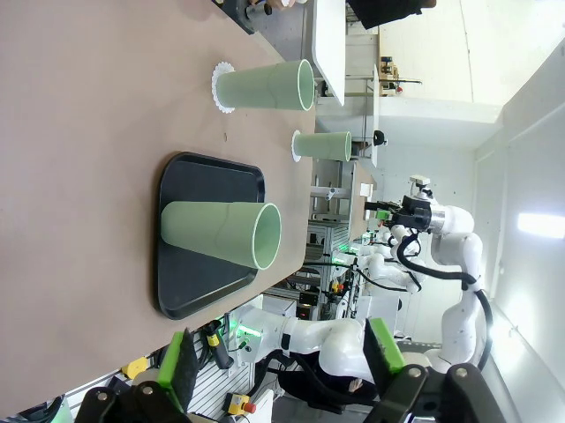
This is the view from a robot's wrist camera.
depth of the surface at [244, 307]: 101 cm
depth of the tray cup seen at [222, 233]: 38 cm
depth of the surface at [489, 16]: 321 cm
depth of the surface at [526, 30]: 291 cm
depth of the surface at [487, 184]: 384 cm
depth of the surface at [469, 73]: 349 cm
